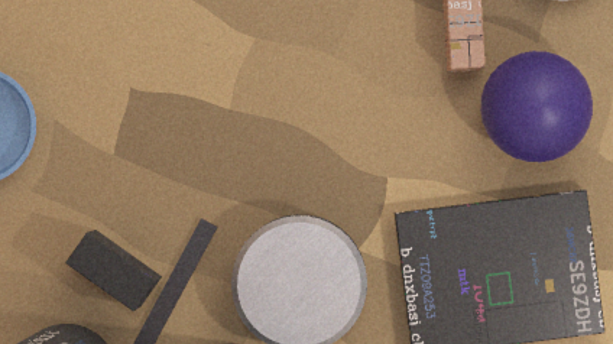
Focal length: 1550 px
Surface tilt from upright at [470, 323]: 90 deg
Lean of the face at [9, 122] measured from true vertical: 90 deg
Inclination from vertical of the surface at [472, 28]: 90 deg
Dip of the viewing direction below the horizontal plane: 89 deg
